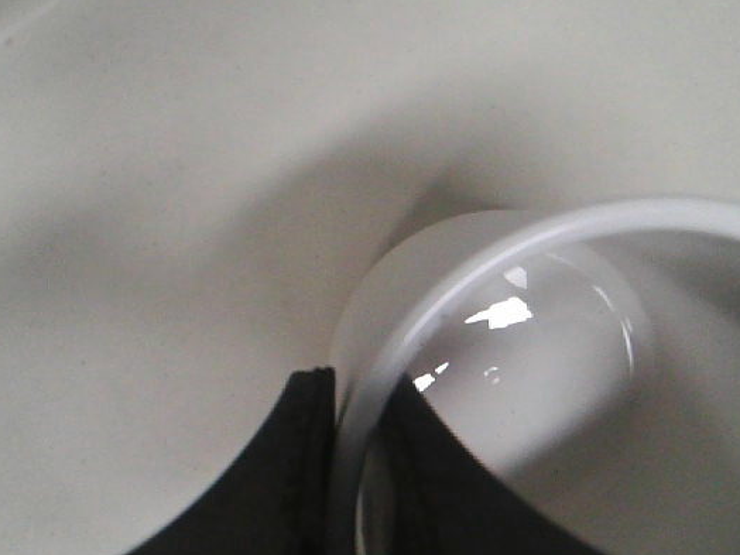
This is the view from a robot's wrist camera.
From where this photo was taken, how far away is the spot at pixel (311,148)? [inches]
Along the camera's viewing axis, the spot at pixel (311,148) is 7.2in out.
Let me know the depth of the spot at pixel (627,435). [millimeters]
Seen from the camera, the spot at pixel (627,435) lies at a depth of 189mm.
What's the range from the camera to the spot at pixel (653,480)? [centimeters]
Looking through the camera, the spot at pixel (653,480) is about 17.8cm away.
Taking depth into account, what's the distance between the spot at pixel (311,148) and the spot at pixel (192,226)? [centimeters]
In the real scene, the spot at pixel (311,148) and the spot at pixel (192,226) are separated by 3.7cm, point to point.
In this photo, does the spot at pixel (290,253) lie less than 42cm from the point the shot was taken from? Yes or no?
Yes
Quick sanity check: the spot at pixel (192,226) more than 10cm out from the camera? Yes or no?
Yes
